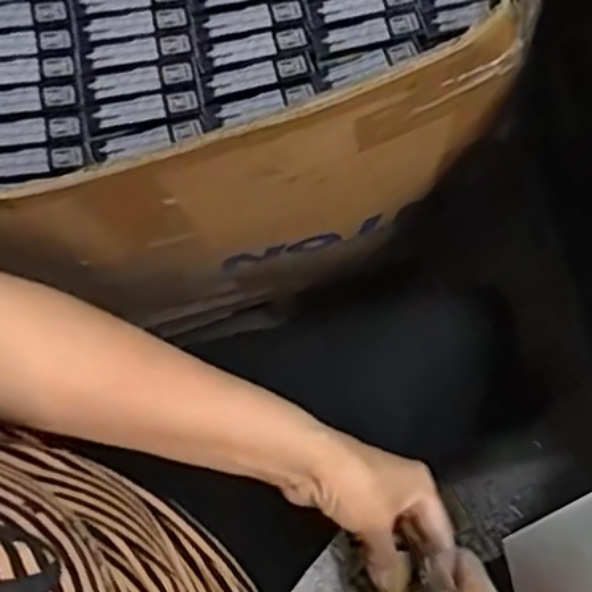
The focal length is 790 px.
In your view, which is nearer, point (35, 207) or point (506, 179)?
point (35, 207)

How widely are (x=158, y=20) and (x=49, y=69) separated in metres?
0.073

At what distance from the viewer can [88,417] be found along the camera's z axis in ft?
1.442

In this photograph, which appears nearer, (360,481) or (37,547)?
(37,547)

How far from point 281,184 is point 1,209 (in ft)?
0.556

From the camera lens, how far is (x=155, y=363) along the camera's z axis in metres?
0.447

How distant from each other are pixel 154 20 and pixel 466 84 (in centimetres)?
20.1

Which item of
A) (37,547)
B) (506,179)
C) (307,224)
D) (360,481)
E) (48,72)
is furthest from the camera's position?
(506,179)

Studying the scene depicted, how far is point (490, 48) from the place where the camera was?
476 millimetres

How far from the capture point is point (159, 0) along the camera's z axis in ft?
1.780

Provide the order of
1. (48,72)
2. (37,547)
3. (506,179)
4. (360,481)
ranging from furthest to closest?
(506,179) > (48,72) > (360,481) > (37,547)

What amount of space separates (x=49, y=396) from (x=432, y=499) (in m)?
0.235

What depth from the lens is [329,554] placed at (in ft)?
2.022

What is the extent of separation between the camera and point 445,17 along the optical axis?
519mm

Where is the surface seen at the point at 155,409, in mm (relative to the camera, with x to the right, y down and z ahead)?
(-74, 63, 443)

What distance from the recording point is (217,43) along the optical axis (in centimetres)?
52.9

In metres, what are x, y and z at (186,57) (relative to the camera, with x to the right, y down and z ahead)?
(-0.064, -0.147, 0.529)

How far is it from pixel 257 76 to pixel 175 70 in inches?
1.99

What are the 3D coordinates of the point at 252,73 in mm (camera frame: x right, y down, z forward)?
(-24, -138, 522)

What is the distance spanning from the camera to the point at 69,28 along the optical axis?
1.774 ft

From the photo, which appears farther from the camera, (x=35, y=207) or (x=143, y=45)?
(x=143, y=45)

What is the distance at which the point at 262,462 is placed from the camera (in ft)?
1.517

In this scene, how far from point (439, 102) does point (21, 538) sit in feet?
1.167
